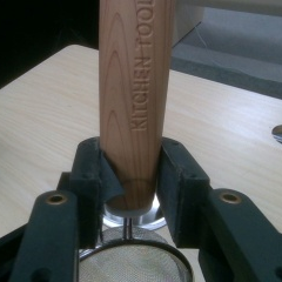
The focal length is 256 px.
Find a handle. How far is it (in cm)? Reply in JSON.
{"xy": [135, 88], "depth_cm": 8.1}
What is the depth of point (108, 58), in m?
0.08
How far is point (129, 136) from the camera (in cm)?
8.7
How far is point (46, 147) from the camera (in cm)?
44.0
